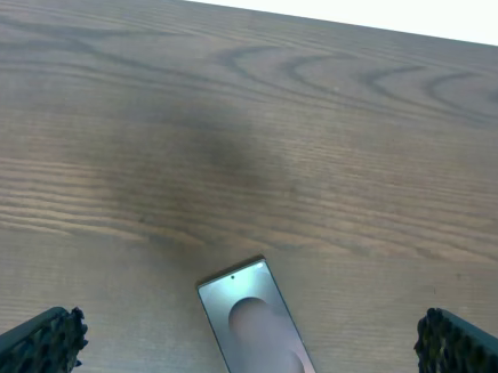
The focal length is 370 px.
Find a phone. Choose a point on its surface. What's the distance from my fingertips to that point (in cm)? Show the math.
Where the fingertips would meet: at (247, 329), depth: about 9.5 cm
Phone: at (268, 364), depth: about 35.1 cm
Ahead = object depth - fingertip depth = 35.1 - 9.5 = 25.6 cm
Right of the fingertips: about 1.8 cm
Down from the fingertips: about 12.4 cm
Total distance = sqrt(ahead^2 + right^2 + down^2) = sqrt(25.6^2 + 1.8^2 + 12.4^2) = 28.5 cm
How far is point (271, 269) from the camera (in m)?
0.39
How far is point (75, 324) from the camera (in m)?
0.10
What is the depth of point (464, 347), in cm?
8.1
